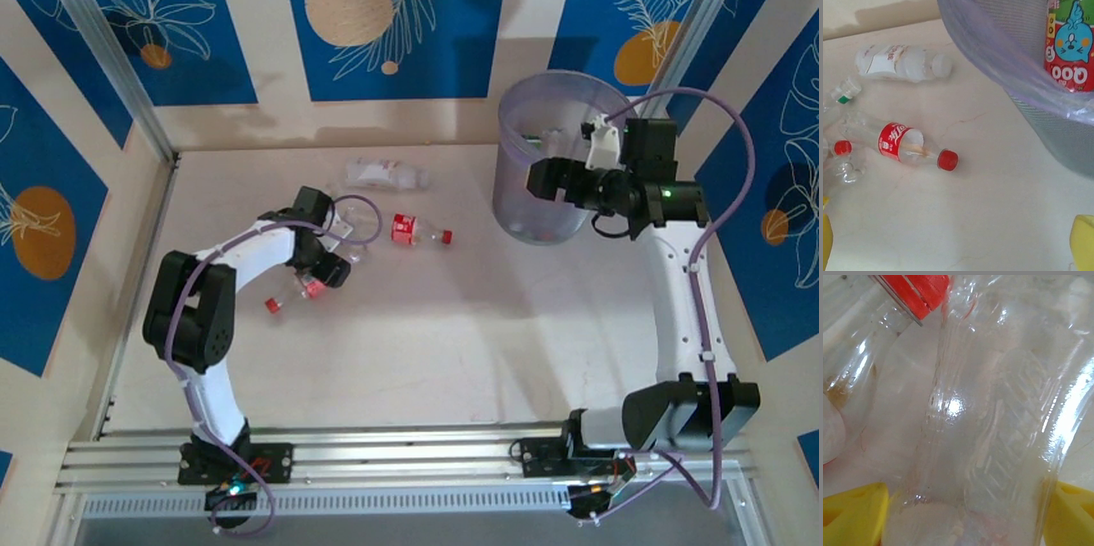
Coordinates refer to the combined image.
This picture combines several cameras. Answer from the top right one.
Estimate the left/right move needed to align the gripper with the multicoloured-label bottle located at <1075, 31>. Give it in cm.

right by 12.9

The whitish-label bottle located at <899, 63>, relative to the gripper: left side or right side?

left

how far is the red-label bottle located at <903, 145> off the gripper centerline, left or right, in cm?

left by 7.2

